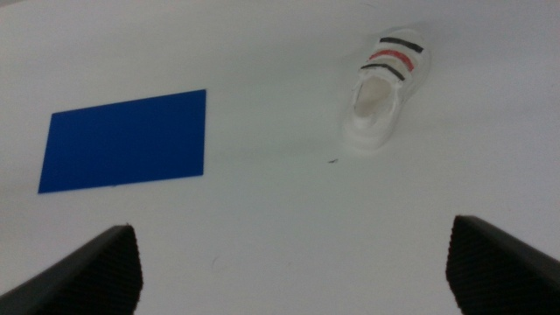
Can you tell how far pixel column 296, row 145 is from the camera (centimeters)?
40.4 centimetres from the camera.
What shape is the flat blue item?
A rectangle.
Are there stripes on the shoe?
Yes, the shoe has stripes across it.
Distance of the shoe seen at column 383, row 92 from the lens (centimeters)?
Approximately 36.5 centimetres.
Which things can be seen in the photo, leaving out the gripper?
A small white shoe and a flat blue piece are on a white surface.
